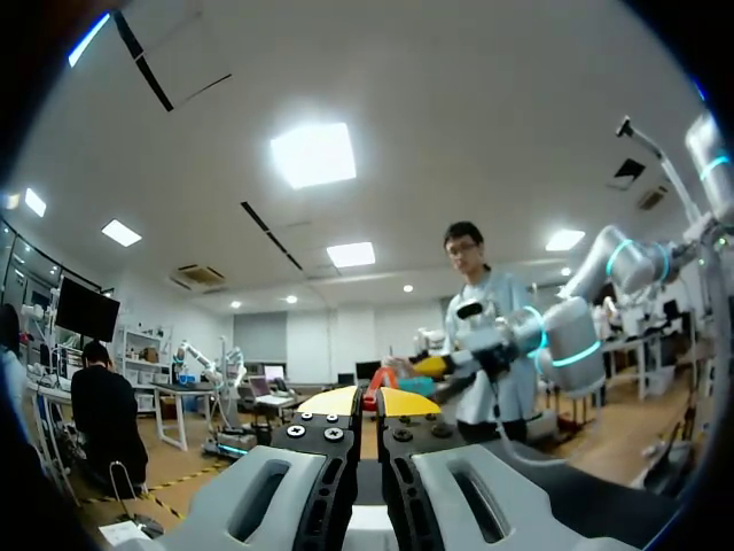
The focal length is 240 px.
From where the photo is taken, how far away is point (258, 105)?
46.13 inches

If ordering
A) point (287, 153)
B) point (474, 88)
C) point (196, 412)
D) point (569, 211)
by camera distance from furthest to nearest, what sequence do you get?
point (196, 412)
point (569, 211)
point (287, 153)
point (474, 88)

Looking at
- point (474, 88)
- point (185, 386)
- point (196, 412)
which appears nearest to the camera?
point (474, 88)

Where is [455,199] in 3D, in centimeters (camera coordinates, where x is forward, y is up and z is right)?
(239.0, 90.7, 89.2)

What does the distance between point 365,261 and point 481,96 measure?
268.6 cm

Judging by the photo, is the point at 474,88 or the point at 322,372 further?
the point at 322,372

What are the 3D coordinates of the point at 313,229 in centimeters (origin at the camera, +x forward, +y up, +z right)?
(273.5, 63.9, -68.6)

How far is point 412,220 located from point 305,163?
4.791 ft

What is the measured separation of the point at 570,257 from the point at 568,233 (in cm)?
116.1

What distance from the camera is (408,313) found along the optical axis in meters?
5.086

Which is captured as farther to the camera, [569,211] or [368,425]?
[368,425]

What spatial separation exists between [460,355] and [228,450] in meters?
2.710

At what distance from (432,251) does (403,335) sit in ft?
6.953

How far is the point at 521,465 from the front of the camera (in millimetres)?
389

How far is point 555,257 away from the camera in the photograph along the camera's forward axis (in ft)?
12.816

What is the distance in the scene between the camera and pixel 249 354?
507.0 cm

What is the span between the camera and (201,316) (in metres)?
4.543

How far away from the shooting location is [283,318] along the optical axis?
526.9cm

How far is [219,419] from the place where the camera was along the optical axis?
311.2 centimetres

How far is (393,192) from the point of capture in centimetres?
225.6

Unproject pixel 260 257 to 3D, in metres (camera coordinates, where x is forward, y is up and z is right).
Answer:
(3.199, 0.372, -1.589)

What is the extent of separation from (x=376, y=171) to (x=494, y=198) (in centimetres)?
138.8

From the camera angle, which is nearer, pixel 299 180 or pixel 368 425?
pixel 299 180
